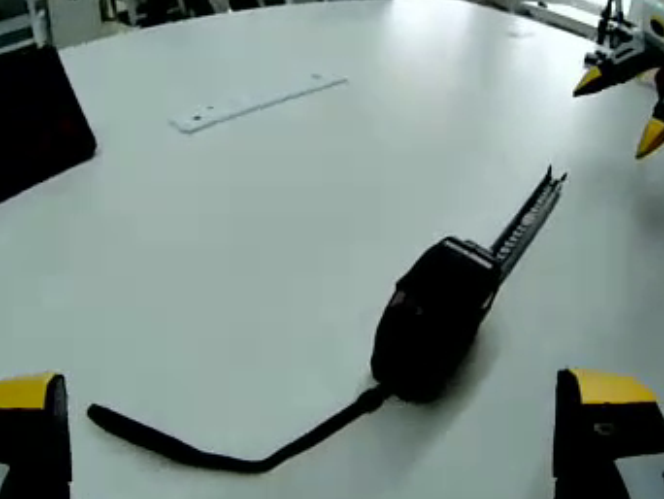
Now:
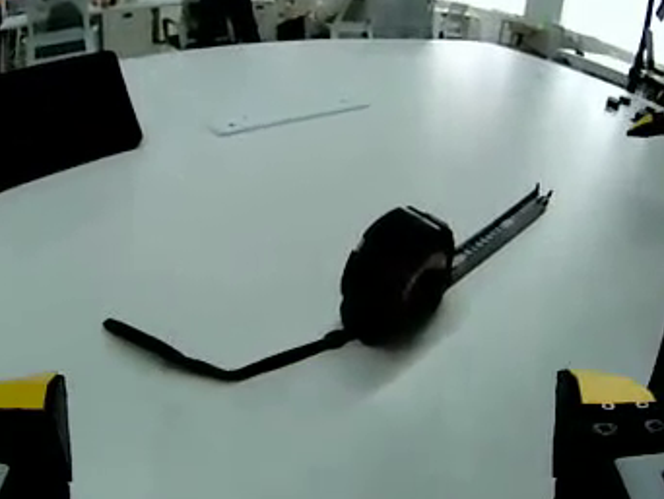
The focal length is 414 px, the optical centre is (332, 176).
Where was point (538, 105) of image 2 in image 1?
[517, 67]
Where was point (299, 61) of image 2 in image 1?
[258, 34]
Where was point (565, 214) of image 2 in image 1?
[576, 197]
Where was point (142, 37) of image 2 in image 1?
[91, 17]
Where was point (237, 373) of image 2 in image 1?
[263, 463]
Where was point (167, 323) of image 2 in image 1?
[164, 403]
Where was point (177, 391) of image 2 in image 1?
[196, 492]
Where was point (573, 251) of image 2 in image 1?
[592, 242]
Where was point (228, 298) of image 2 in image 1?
[229, 359]
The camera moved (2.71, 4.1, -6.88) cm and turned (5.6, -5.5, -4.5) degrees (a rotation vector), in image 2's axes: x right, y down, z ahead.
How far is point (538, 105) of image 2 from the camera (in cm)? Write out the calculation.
In image 1: (517, 67)
Lens distortion: too large to triangulate
Depth by eye ≈ 93.4 cm
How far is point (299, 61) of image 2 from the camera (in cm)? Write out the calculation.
In image 1: (258, 34)
Lens distortion: too large to triangulate
Depth by eye ≈ 104.1 cm
